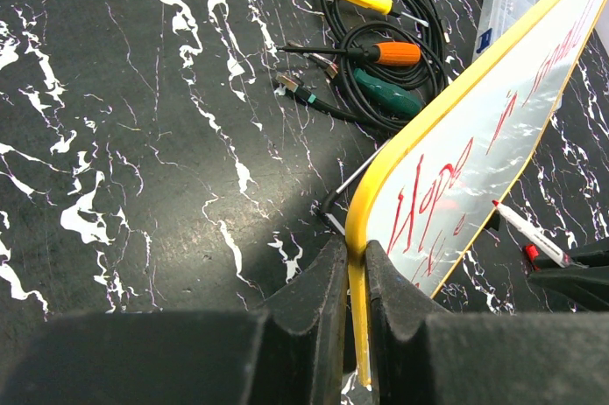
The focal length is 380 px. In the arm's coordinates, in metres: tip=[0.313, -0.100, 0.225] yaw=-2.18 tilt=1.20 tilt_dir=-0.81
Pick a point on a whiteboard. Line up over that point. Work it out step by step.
Whiteboard: pixel (364, 205)
Where the gripper would land: (248, 277)
Error right in the image ≈ -0.012 m (measured parallel to the ground, though from here the point appears right of the landing spot)
Error up in the image ≈ 0.008 m
Image right, in the arm's axes = (cos(yaw), sin(yaw)) = (cos(-2.18), sin(-2.18)) = (-0.572, -0.820)
Image up, in the arm's axes = (-sin(yaw), cos(yaw)) = (0.820, -0.572)
Move = error right · image right + error up · image up = -0.012 · (-0.572, -0.820) + 0.008 · (0.820, -0.572) = (0.013, 0.005) m
Target = tip + move = (0.313, -0.100) + (0.013, 0.005) = (0.326, -0.095) m
Distance to move = √(0.013² + 0.005²) = 0.014 m
Lined up before the move (within 0.02 m)? 0.014 < 0.02, so yes
